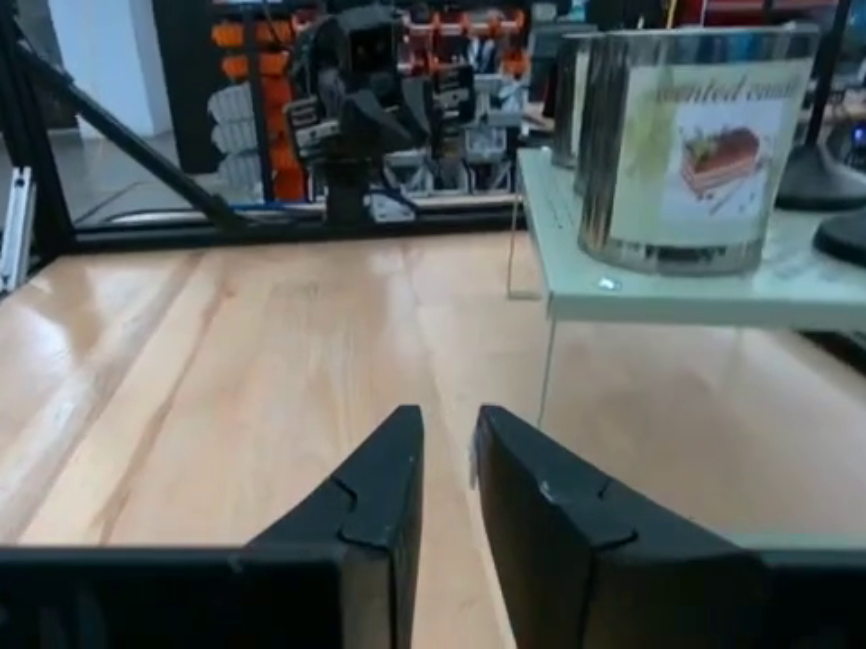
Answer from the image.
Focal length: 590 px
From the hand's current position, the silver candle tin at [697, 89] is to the right.
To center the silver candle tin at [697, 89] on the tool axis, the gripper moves 10.0 cm to the right and 6.3 cm up.
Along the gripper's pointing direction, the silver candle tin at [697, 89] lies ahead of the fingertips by 13.0 cm.
